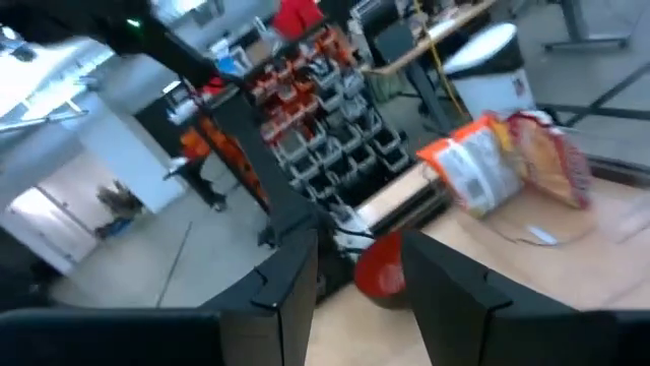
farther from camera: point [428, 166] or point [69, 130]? Looks like point [69, 130].
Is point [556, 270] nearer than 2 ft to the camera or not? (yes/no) yes
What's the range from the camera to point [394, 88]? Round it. Around 12 ft.
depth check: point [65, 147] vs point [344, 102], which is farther Point [65, 147] is the farther one.
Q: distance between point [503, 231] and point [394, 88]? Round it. It's about 12 ft.
